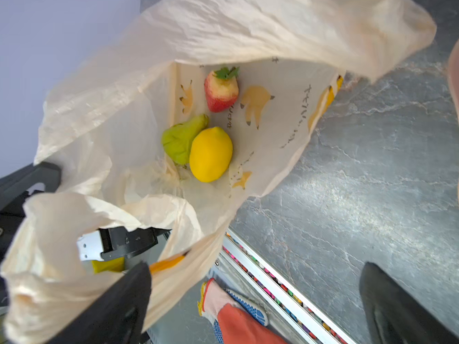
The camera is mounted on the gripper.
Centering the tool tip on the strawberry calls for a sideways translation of 4.3cm to the left.
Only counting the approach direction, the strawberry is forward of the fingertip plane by 26.0cm.
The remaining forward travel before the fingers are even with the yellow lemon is 23.1cm.
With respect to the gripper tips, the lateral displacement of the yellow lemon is 6.0cm to the left.
